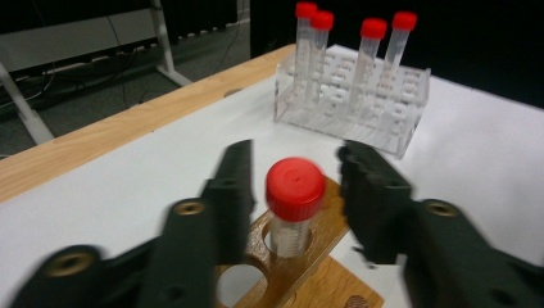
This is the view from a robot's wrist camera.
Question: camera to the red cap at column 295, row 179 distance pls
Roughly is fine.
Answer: 8 cm or so.

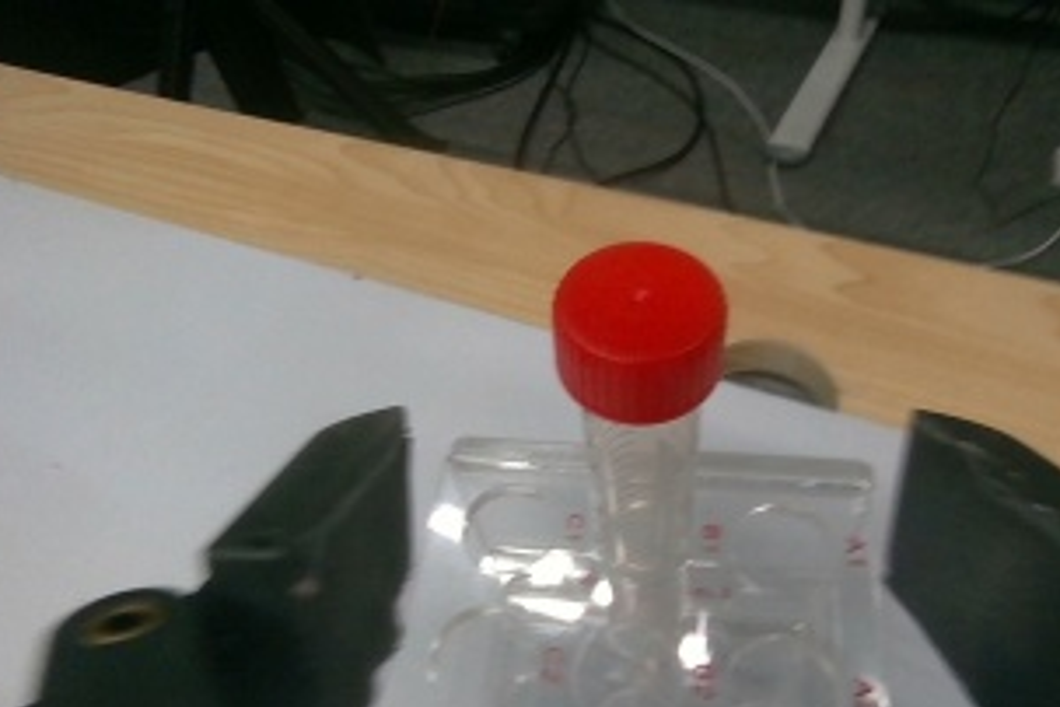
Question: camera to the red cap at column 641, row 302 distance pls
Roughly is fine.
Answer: 9 cm or so.

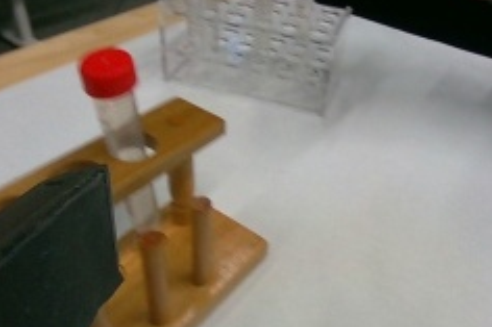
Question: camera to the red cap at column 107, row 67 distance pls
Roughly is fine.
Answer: 17 cm or so.

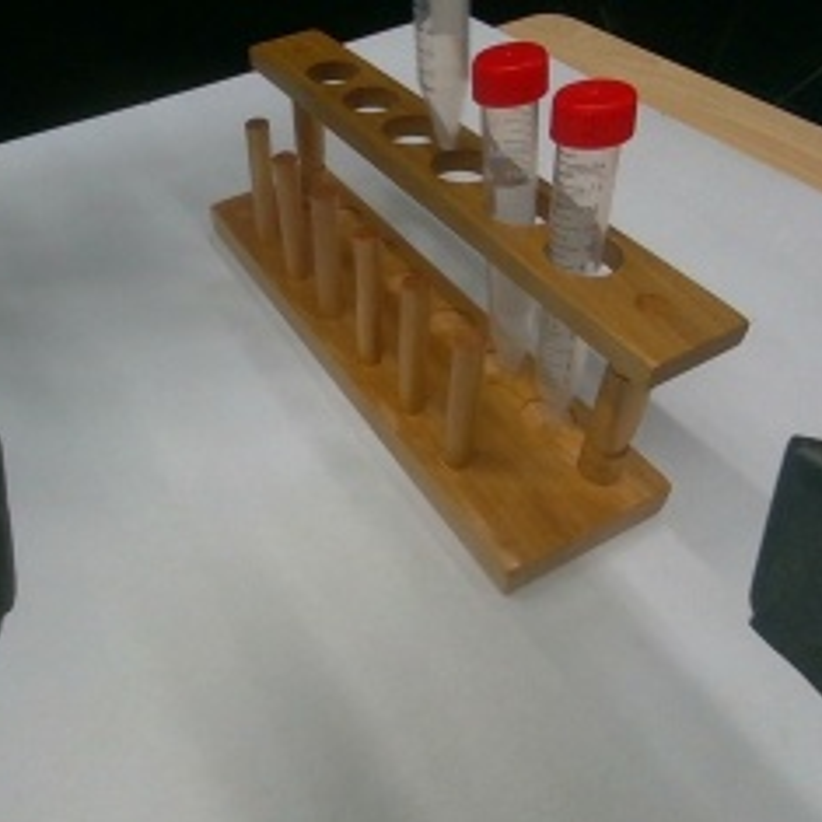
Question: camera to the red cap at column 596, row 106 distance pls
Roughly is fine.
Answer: 19 cm or so.

